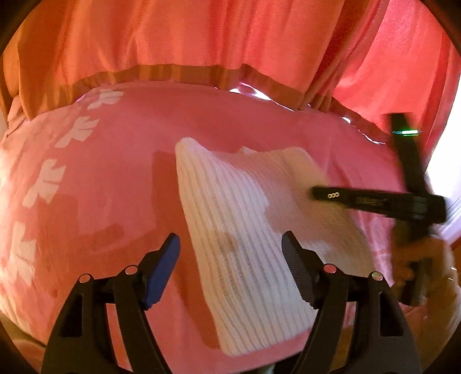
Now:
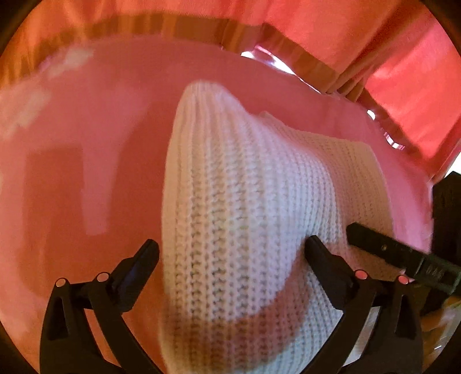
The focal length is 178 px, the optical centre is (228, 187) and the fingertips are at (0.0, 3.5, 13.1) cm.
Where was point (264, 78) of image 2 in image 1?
[247, 109]
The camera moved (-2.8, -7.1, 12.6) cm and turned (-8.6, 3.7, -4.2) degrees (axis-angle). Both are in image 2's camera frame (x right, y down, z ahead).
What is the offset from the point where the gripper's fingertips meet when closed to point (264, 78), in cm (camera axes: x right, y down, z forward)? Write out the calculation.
Same point in image 1: (247, 109)
Lens distortion: too large to triangulate
Depth by eye ≈ 26.4 cm
Right of the camera ≈ 6.2 cm
Down from the camera ≈ -18.9 cm
From the fingertips = (right, down, depth) − fingertips = (6.2, -18.9, 26.4) − (0.0, 3.5, 13.1) = (6.2, -22.4, 13.3) cm
Between the fingers? no
